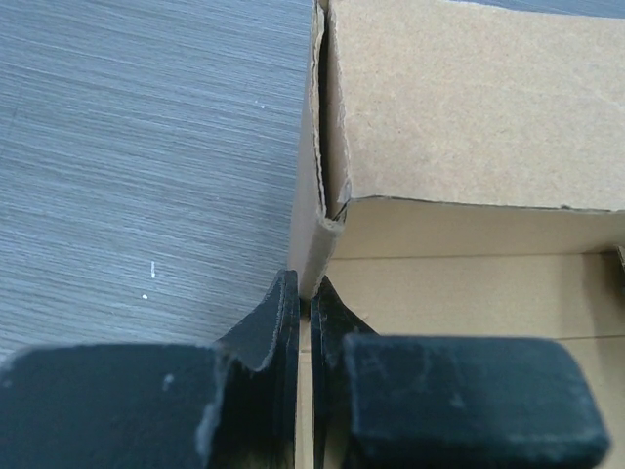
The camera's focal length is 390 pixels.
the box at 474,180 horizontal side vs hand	right
